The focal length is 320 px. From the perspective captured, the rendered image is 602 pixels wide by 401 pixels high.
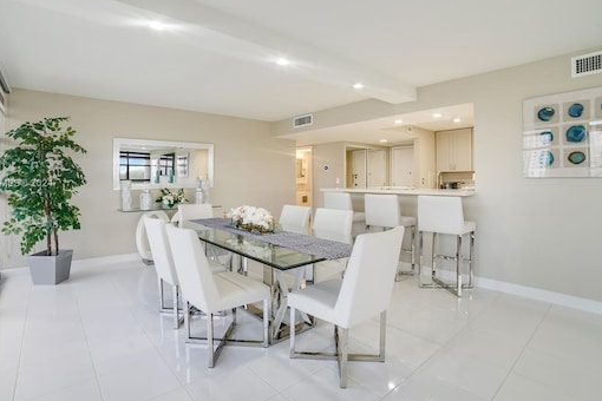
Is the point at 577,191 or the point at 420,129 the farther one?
the point at 420,129

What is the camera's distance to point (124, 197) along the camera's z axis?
4.57 m

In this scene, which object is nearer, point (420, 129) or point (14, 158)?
point (14, 158)

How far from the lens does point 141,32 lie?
243 cm

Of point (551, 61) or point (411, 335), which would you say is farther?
point (551, 61)

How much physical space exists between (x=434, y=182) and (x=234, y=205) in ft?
15.4

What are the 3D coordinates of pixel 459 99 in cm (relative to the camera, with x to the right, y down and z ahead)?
(189, -123, 392)

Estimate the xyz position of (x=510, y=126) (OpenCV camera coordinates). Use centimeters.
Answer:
(227, -82, 361)

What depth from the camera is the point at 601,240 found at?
320 centimetres

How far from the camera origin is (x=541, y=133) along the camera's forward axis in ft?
11.2

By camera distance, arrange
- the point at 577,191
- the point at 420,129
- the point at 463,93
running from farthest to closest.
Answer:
the point at 420,129
the point at 463,93
the point at 577,191

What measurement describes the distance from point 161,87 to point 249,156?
242 centimetres

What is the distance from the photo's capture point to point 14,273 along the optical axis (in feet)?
12.8

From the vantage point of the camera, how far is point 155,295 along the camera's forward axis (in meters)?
3.40

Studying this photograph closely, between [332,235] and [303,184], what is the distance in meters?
6.33

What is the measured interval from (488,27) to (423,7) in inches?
28.4

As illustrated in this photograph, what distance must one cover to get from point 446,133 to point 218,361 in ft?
22.9

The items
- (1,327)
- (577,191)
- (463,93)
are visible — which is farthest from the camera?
(463,93)

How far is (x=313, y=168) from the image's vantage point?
8.13m

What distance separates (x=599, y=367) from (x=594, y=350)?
27 cm

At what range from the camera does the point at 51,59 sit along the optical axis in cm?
294

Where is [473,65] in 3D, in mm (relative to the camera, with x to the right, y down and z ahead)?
(1833, -1454, 3470)

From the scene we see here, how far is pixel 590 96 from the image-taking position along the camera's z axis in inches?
123
